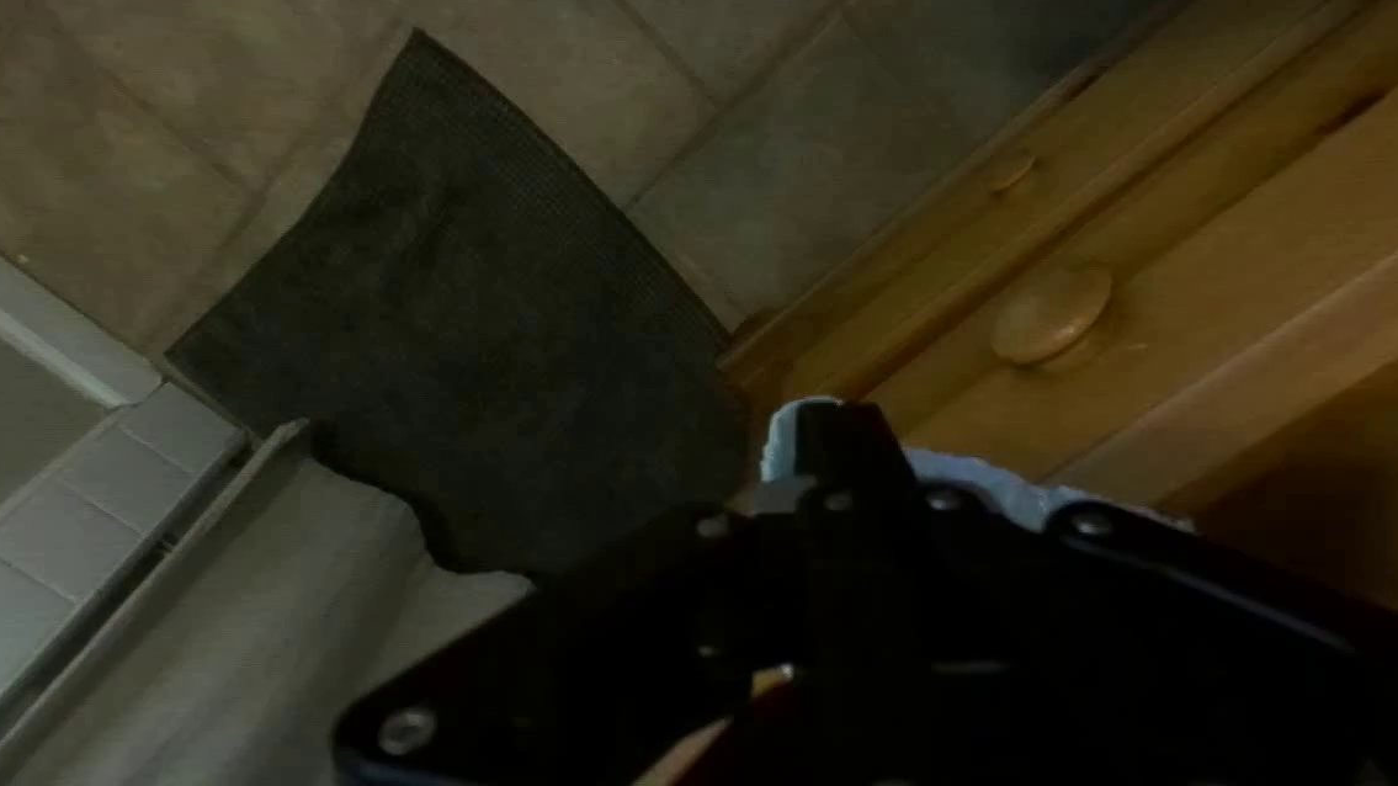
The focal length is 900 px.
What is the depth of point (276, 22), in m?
0.94
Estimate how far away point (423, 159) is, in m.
1.00
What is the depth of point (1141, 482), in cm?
25.1
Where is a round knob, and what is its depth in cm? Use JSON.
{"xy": [1054, 307], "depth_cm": 29.7}
